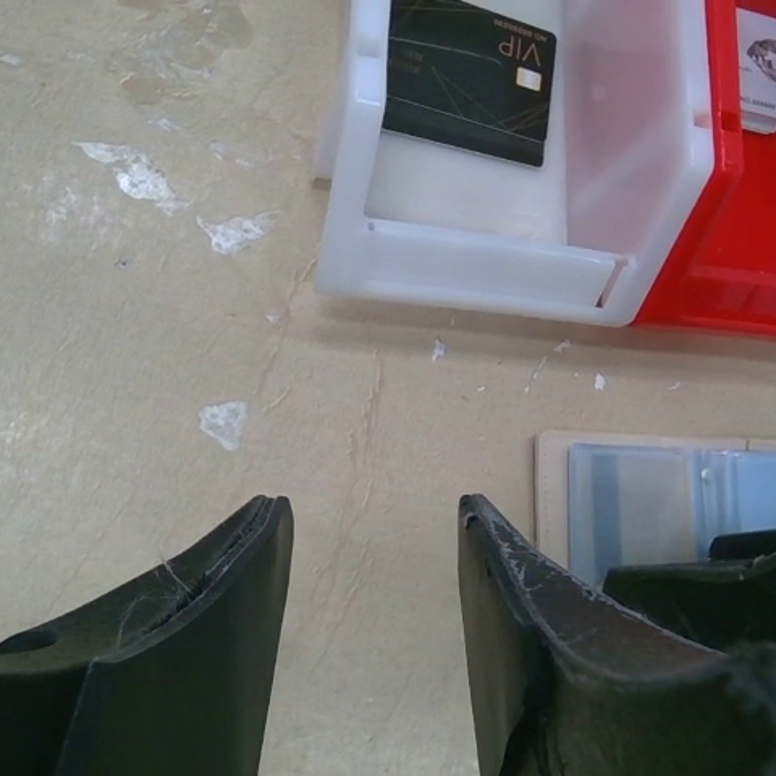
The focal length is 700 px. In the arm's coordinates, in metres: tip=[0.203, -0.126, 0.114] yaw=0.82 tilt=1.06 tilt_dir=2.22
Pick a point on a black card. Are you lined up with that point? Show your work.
Black card: at (471, 60)
Where the gripper would land if lowered straight down: (298, 522)
Error right in the picture ≈ 0.062 m
Error up in the picture ≈ 0.189 m
Picture right, in the arm's axes = (cos(yaw), sin(yaw)) = (cos(0.82), sin(0.82)) = (0.682, 0.731)
Picture up, in the arm's axes = (-sin(yaw), cos(yaw)) = (-0.731, 0.682)
Move = error right × picture right + error up × picture up = 0.062 × (0.682, 0.731) + 0.189 × (-0.731, 0.682) = (-0.096, 0.174) m
Target = tip + move = (0.203, -0.126) + (-0.096, 0.174) = (0.107, 0.048) m
Distance to move = √((-0.096)² + 0.174²) = 0.199 m
Lined up (within 0.02 m)? 0.199 ≥ 0.02, so no
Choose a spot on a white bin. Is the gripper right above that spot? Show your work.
White bin: at (447, 210)
Where the gripper would land if lowered straight down: (298, 522)
Error right in the picture ≈ 0.053 m
Error up in the picture ≈ 0.123 m
Picture right, in the arm's axes = (cos(yaw), sin(yaw)) = (cos(0.82), sin(0.82)) = (0.682, 0.731)
Picture up, in the arm's axes = (-sin(yaw), cos(yaw)) = (-0.731, 0.682)
Move = error right × picture right + error up × picture up = 0.053 × (0.682, 0.731) + 0.123 × (-0.731, 0.682) = (-0.054, 0.123) m
Target = tip + move = (0.203, -0.126) + (-0.054, 0.123) = (0.149, -0.003) m
Distance to move = √((-0.054)² + 0.123²) = 0.134 m
Lined up (within 0.02 m)? 0.134 ≥ 0.02, so no
